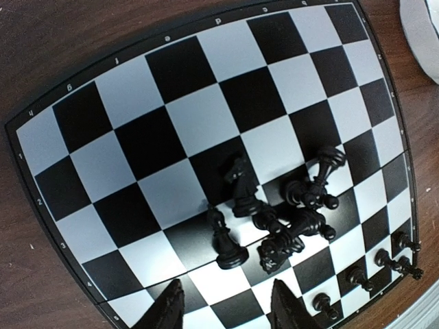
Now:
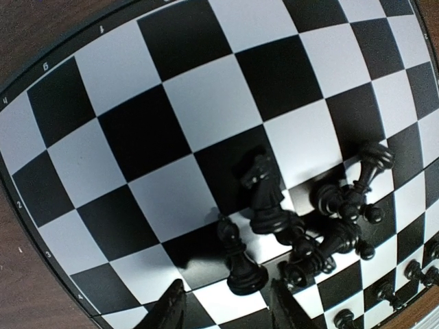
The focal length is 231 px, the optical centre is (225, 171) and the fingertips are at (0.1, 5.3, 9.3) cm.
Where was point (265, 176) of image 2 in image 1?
[242, 173]
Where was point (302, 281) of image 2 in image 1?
[275, 253]
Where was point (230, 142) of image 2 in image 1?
[216, 149]
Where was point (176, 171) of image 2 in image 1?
[175, 171]
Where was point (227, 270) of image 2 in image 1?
[216, 252]
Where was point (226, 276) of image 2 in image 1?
[215, 257]
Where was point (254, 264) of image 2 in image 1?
[236, 244]
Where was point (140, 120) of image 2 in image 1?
[148, 133]
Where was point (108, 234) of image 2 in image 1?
[119, 224]
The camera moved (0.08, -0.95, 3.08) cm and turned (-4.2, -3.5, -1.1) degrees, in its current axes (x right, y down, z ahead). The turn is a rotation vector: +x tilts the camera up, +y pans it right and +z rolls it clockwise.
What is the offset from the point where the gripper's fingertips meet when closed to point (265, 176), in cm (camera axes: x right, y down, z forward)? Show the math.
Match in image 1: (242, 173)
Lens distortion: small
Without the rotation = (242, 173) rotated by (4.2, 3.5, 1.1) degrees = (256, 156)
Parallax in y = 156 − 176 = -20 px
Pixels from centre = 156 − 171 = -15 px
Depth = (focal length × move down − pixels from centre × move ahead) ÷ parallax = (231 × (-0.95) − (-15) × 3.08) ÷ (-20) = (-219.45 − (-46.2)) ÷ (-20) = -173.25 ÷ (-20) = 8.7 cm
Right of the camera = (x − centre x) × depth ÷ focal length = (265 − 225) × 8.7 ÷ 231 = 1.5 cm
Down from the camera = (y − centre y) × depth ÷ focal length = (176 − 171) × 8.7 ÷ 231 = 0.2 cm
From the fingertips = (right, down, depth) − fingertips = (1.5, 0.2, 8.7) − (0.1, 5.3, 9.3) = (1.4, -5.1, -0.6) cm
Would closing now pinch that exact spot? no
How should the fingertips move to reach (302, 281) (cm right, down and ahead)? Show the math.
Match in image 1: (275, 253)
Lens distortion: too large to triangulate
Estimated depth ≈ 8.4 cm
Right of the camera ≈ 3.2 cm
Down from the camera ≈ 4.5 cm
From the fingertips = (right, down, depth) − fingertips = (3.2, 4.5, 8.4) − (0.1, 5.3, 9.3) = (3.1, -0.8, -0.9) cm
Would closing now pinch that exact spot? maybe
